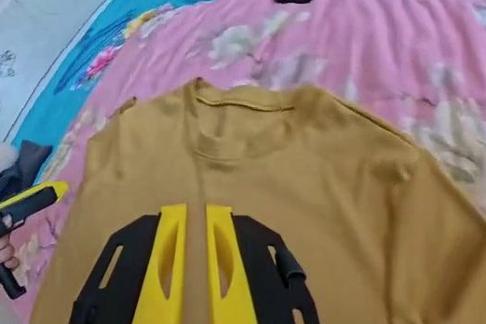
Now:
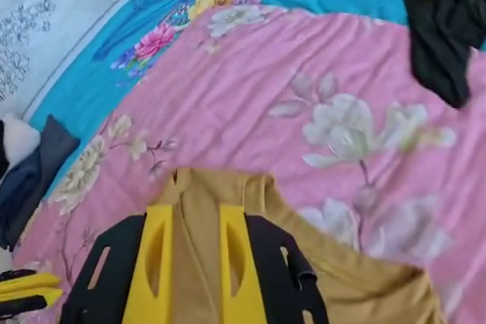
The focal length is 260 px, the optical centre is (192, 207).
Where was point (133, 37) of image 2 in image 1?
[85, 66]
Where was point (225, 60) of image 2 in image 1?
[153, 46]
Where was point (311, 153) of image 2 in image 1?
[215, 64]
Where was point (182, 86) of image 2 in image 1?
[126, 73]
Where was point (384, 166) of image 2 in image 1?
[264, 47]
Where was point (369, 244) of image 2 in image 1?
[269, 87]
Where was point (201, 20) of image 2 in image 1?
[134, 34]
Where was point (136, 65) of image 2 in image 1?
[90, 81]
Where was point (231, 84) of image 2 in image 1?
[158, 56]
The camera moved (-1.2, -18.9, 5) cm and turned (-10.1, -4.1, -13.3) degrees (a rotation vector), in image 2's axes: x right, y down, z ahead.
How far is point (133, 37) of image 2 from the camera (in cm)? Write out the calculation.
In image 1: (85, 66)
Lens distortion: too large to triangulate
Estimated depth ≈ 61.1 cm
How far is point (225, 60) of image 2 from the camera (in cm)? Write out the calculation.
In image 1: (153, 46)
Lens distortion: too large to triangulate
Estimated depth ≈ 35.8 cm
